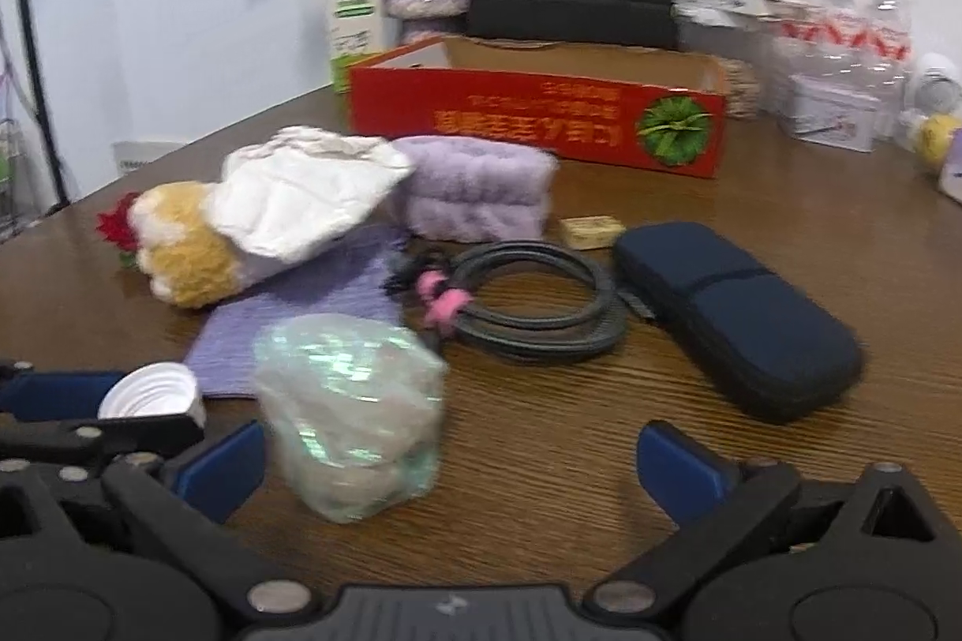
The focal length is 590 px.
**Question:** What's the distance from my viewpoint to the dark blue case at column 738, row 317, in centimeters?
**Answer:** Roughly 22.7 cm from the viewpoint.

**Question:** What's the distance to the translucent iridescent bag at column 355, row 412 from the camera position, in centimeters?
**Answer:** That's 16.2 cm.

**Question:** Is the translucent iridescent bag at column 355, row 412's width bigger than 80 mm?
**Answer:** no

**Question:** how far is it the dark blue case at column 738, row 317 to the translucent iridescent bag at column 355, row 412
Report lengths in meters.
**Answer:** About 0.162 m apart.

